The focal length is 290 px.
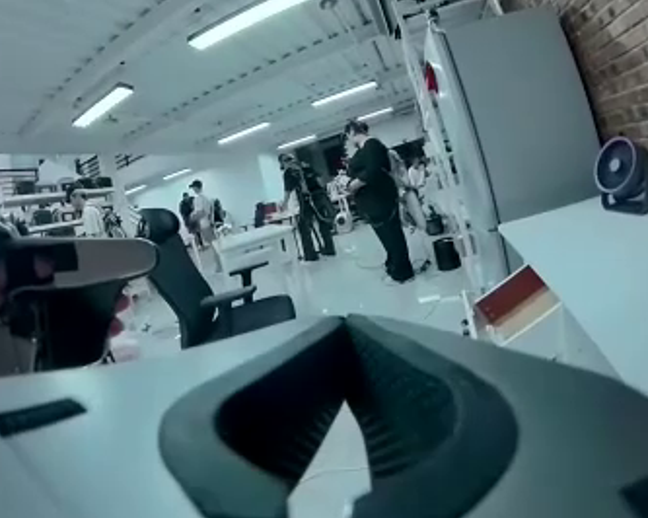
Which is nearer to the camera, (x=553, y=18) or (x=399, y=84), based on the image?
(x=553, y=18)

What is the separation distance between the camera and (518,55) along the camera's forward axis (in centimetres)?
77.7

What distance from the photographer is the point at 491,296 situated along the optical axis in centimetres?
90.2

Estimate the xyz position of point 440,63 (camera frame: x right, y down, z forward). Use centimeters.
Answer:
(44.3, -71.6, 88.6)

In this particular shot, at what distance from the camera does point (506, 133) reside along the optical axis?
0.893 metres

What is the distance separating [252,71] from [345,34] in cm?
137.6

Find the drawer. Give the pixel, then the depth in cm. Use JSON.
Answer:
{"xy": [518, 302], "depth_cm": 87.8}

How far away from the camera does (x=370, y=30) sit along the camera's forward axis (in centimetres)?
278.5

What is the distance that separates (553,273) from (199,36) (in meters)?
2.694

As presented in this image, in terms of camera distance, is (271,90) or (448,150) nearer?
(448,150)

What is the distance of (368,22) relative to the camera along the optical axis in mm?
2737

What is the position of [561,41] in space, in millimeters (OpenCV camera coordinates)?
(907, -757, 701)

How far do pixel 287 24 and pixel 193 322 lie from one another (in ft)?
9.822

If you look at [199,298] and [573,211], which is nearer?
[573,211]

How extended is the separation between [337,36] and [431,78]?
266.9 centimetres

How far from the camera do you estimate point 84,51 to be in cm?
195.0

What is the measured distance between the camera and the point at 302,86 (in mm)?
3528

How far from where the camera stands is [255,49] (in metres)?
2.869
